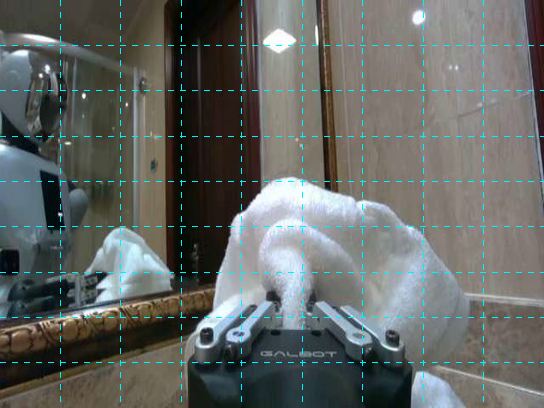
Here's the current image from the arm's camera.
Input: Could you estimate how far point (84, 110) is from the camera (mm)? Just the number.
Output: 1950
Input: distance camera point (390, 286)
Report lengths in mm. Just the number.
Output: 204
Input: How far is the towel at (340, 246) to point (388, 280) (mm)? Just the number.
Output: 43
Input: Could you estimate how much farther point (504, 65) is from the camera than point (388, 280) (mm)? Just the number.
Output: 351
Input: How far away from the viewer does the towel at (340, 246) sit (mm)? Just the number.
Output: 200
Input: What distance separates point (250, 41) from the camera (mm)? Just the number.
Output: 1163
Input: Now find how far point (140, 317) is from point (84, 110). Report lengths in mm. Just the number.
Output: 2069
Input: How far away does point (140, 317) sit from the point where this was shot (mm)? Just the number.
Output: 355
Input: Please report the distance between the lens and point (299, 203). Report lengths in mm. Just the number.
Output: 206
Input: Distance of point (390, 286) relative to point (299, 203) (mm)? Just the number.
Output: 82
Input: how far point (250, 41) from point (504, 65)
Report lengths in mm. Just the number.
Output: 884
